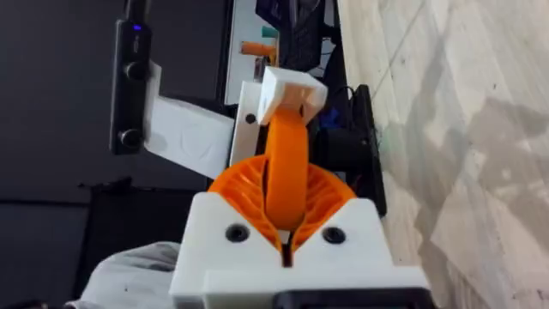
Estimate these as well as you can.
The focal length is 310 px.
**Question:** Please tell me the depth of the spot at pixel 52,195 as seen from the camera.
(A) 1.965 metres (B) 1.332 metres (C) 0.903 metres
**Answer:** (A) 1.965 metres

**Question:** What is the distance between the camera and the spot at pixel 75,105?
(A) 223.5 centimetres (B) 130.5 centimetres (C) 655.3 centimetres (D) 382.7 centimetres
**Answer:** (A) 223.5 centimetres

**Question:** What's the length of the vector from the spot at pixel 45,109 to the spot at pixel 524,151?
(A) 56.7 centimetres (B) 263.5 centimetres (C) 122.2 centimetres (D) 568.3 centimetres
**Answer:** (B) 263.5 centimetres

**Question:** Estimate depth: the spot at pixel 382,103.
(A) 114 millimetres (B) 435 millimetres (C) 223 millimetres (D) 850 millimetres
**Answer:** (B) 435 millimetres

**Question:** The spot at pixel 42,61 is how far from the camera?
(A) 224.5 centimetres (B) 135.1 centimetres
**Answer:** (A) 224.5 centimetres

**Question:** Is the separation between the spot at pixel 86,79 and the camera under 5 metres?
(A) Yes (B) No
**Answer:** (A) Yes

